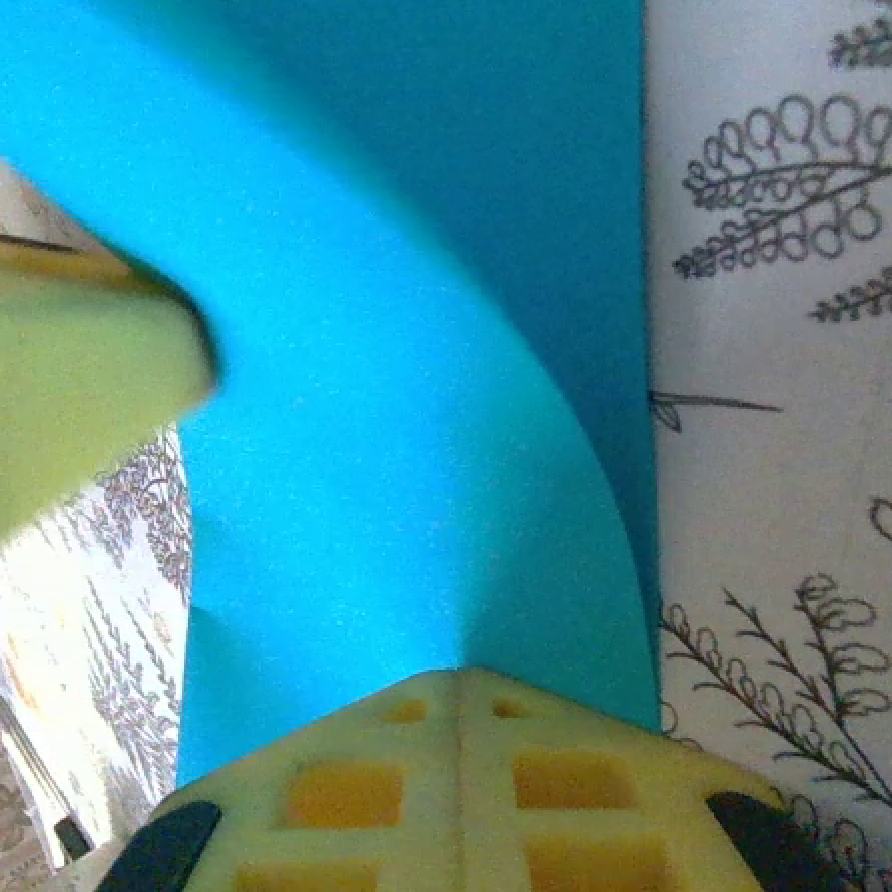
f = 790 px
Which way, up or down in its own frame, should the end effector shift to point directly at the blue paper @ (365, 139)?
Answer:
Up.
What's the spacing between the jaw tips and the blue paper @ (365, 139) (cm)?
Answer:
6.5 cm.
